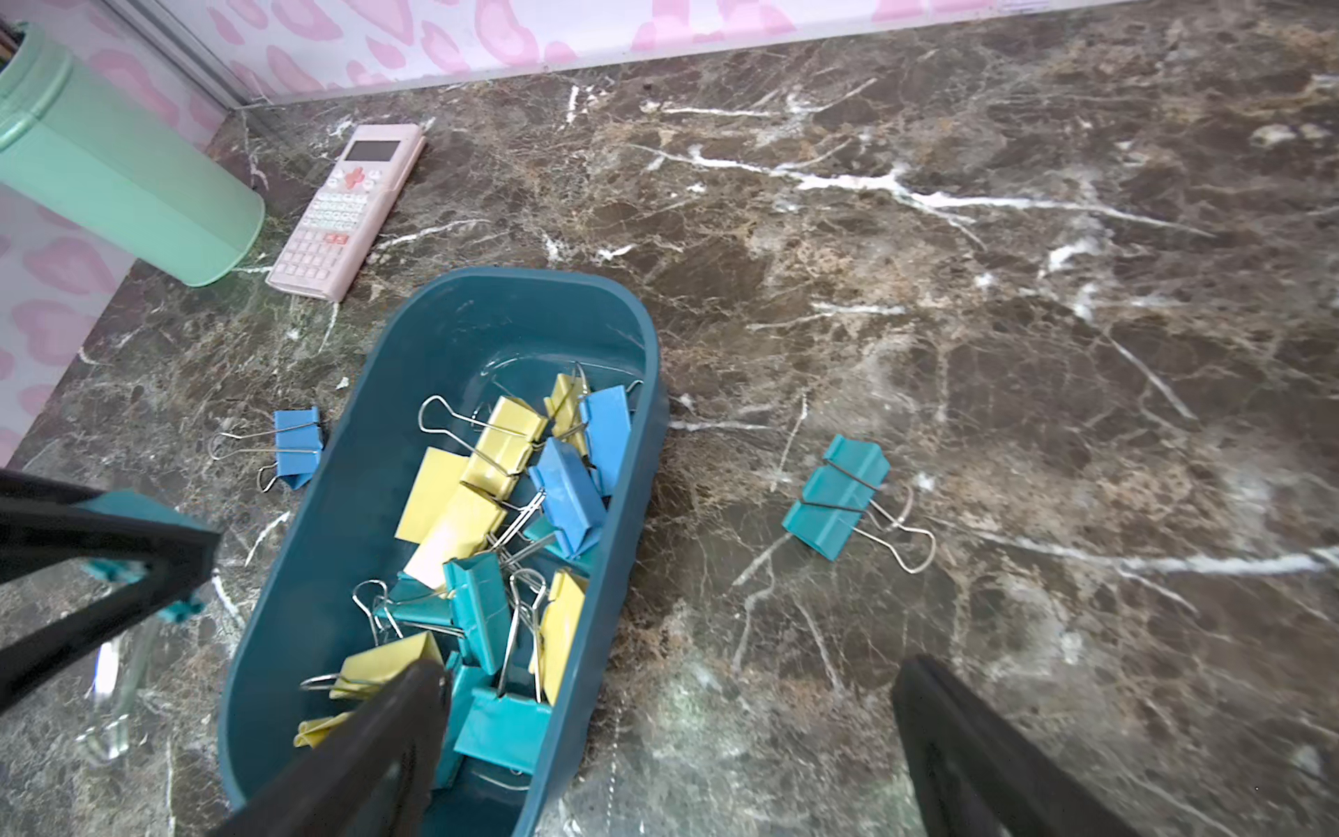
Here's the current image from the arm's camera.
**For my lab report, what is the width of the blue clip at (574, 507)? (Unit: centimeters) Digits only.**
2.7

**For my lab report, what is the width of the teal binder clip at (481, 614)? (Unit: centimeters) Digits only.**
2.7

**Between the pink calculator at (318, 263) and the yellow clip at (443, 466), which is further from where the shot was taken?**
pink calculator

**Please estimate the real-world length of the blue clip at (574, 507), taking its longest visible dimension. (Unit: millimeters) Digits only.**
54

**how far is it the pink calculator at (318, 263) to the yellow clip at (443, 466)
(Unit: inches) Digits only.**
9.1

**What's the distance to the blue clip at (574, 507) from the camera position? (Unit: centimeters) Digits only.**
22.2

